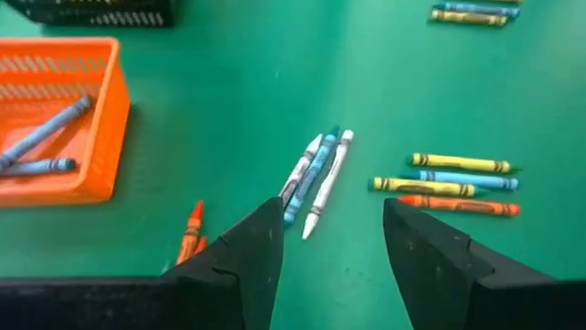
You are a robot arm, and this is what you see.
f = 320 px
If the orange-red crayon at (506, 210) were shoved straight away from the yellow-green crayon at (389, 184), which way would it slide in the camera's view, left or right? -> Right
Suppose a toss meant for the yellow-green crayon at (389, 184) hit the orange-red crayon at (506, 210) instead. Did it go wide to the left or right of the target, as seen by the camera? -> Right
